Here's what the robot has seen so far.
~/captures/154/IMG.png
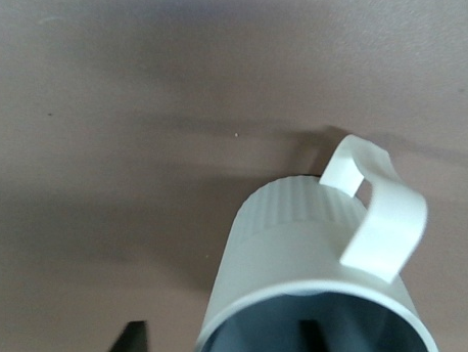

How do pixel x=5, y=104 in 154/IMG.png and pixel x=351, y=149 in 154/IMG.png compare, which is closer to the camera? pixel x=351, y=149 in 154/IMG.png
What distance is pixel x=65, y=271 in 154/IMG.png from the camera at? 0.246 m
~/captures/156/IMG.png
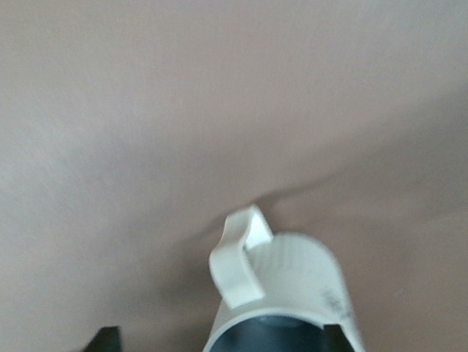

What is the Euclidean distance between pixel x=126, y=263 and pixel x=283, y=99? 0.160 m
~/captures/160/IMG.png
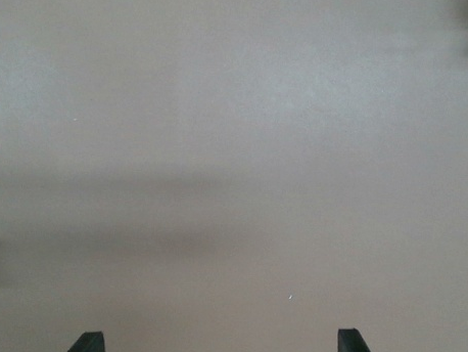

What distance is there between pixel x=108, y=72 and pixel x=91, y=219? 0.232 m
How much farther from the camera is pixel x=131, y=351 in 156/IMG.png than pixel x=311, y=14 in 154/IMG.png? 0.131 m
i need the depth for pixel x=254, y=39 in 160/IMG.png 0.593 m
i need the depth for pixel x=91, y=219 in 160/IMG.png 0.640 m
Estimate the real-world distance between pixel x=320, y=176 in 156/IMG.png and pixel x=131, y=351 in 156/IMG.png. 0.202 m
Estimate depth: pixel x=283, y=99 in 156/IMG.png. 0.243 m
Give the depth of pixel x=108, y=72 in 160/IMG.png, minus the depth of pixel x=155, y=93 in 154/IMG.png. 0.409 m
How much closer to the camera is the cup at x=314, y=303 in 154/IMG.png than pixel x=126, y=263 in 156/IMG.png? 0.081 m
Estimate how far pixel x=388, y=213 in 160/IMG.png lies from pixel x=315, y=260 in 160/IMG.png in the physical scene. 0.140 m
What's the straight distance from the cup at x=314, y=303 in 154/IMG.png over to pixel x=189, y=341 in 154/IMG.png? 0.096 m
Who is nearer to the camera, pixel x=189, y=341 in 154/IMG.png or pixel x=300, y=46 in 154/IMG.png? pixel x=300, y=46 in 154/IMG.png
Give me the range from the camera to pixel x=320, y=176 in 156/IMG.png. 0.252 m
